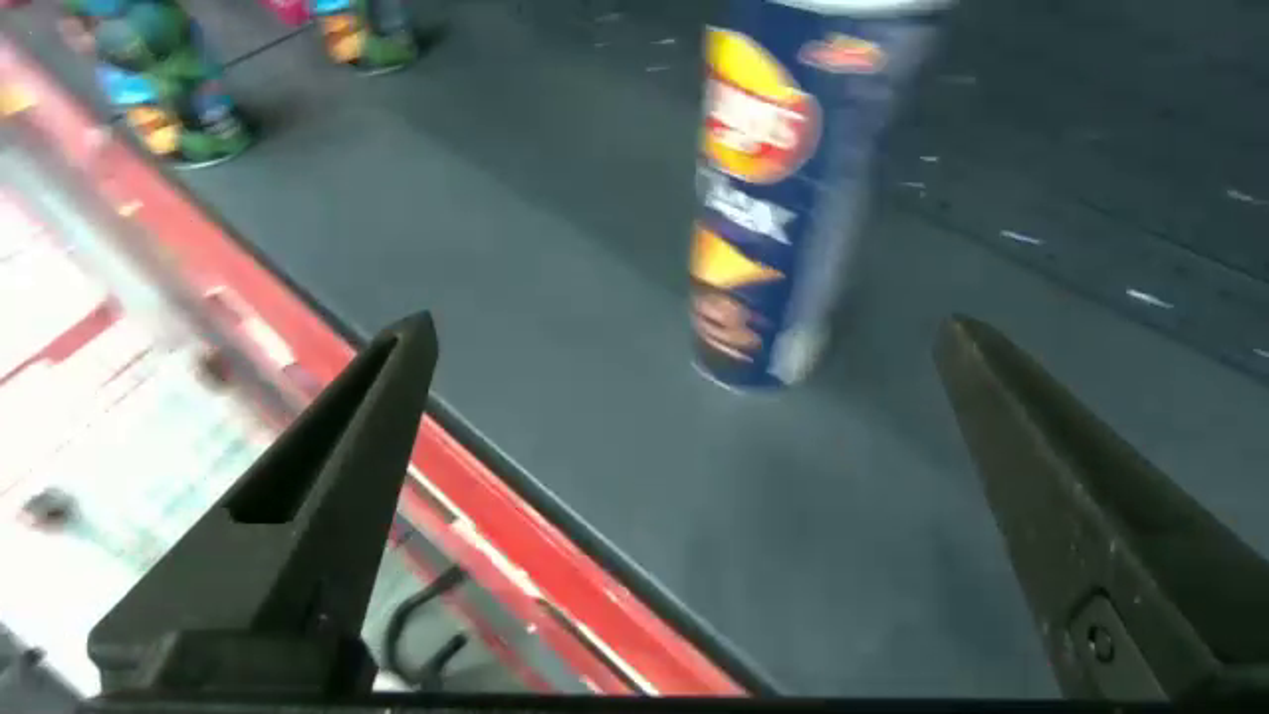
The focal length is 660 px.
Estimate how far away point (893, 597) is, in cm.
28.0
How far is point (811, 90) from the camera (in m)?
0.180
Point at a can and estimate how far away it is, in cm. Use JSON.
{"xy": [161, 82], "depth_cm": 38.4}
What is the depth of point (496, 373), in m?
0.344
